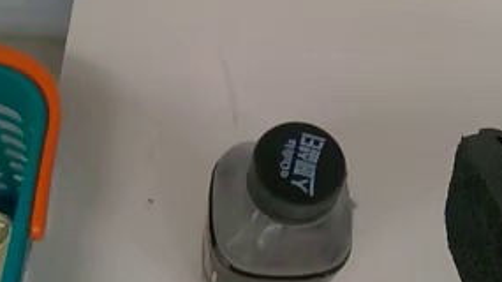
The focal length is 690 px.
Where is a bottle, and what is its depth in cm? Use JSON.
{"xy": [279, 207], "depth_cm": 27.0}
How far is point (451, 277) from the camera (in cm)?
43.5
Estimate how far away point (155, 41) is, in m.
0.503
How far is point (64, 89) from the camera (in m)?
0.475
